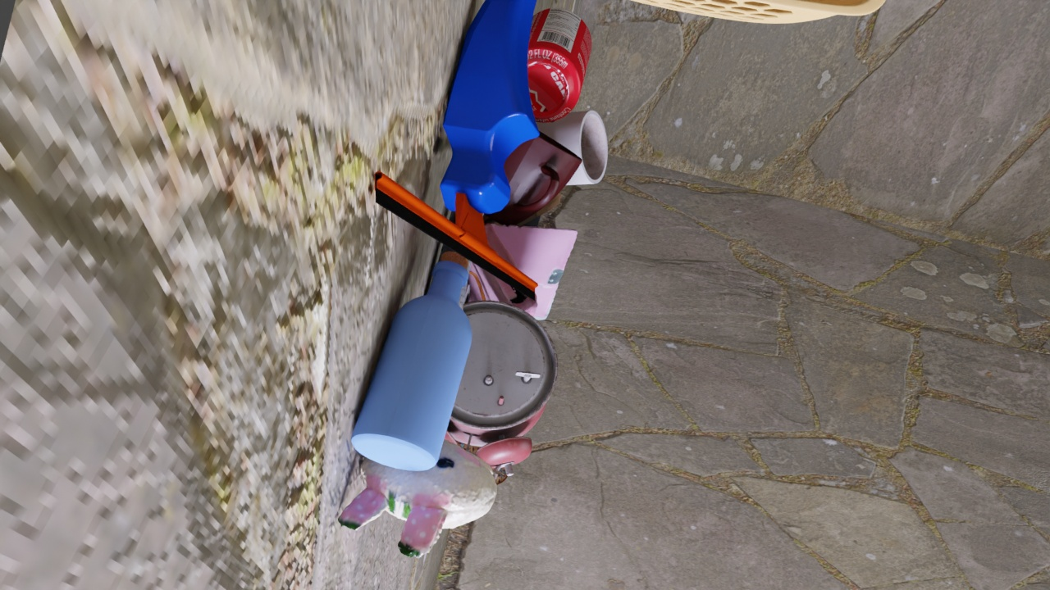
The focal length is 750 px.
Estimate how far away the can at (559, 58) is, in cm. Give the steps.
Edge pixels: (562, 9), (545, 122)
Physical span ≈ 11.4 cm
Span in the image = √((562 - 545)² + (122 - 9)²) = 114 px
Distance from the camera = focal length × physical span / span in the image = 750 × 11.4 / 114 = 75.0 cm
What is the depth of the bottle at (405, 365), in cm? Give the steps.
Edge pixels: (457, 262), (388, 467)
Physical span ≈ 12.5 cm
Span in the image = √((457 - 388)² + (467 - 262)²) = 216 px
Distance from the camera = focal length × physical span / span in the image = 750 × 12.5 / 216 = 43.4 cm
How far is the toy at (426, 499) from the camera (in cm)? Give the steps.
Edge pixels: (362, 460), (482, 516)
Physical span ≈ 7.9 cm
Span in the image = √((482 - 362)² + (516 - 460)²) = 132 px
Distance from the camera = focal length × physical span / span in the image = 750 × 7.9 / 132 = 44.9 cm
